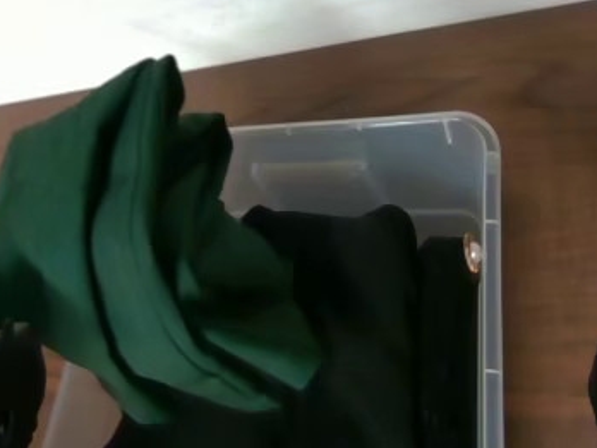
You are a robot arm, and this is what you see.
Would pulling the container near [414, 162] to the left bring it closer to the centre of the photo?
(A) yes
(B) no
(A)
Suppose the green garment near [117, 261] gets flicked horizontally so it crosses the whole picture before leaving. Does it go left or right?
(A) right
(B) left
(A)
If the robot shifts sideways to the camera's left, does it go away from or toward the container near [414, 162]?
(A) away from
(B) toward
(A)
